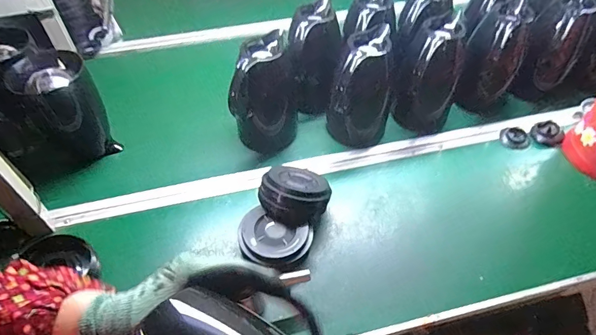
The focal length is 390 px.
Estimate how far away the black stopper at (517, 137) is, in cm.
82.4
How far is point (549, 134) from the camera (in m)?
0.802
